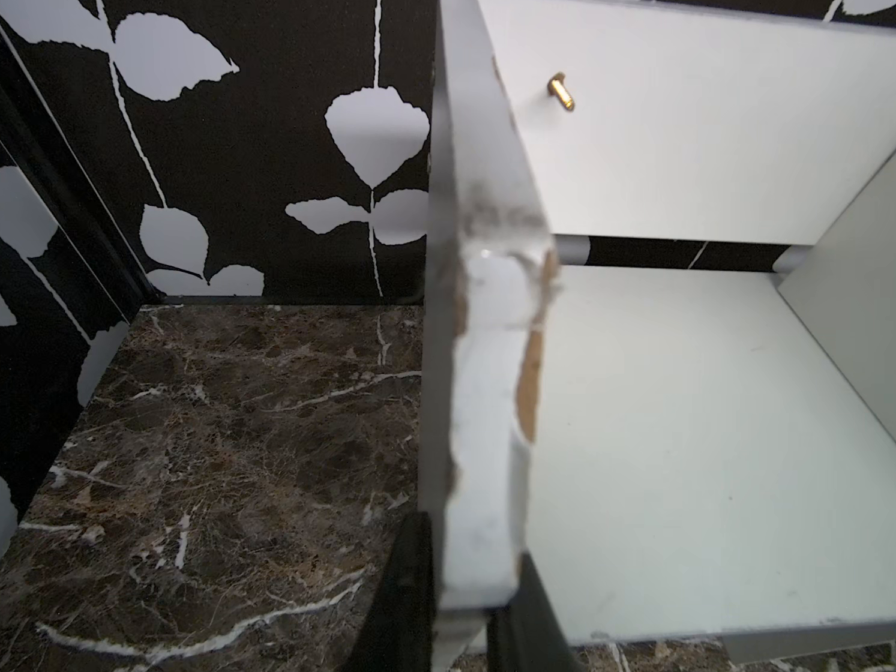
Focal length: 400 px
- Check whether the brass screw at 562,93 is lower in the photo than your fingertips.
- No
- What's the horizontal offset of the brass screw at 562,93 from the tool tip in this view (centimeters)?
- Right 3.4 cm
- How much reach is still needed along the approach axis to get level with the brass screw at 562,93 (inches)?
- 3.5 in
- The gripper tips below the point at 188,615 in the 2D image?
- No
